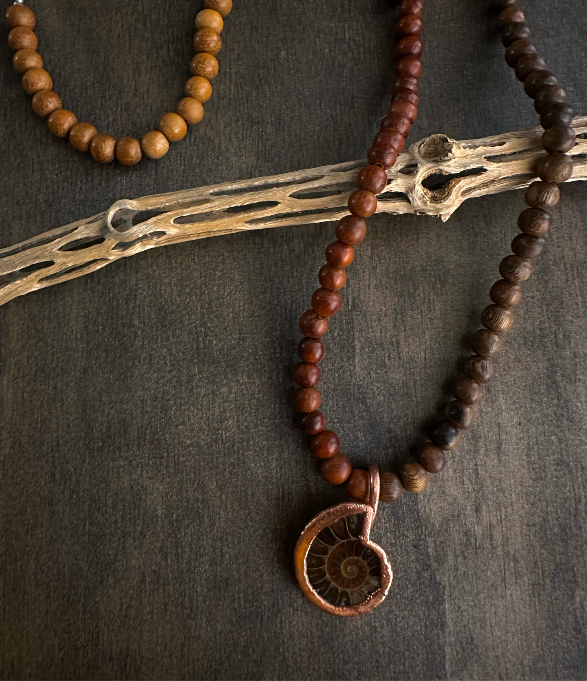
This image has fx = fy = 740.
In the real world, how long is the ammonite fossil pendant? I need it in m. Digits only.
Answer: 0.043
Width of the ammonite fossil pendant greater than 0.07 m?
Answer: Nope.
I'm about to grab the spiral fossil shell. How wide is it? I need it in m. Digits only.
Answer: 0.020
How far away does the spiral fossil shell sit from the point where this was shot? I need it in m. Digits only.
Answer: 0.207
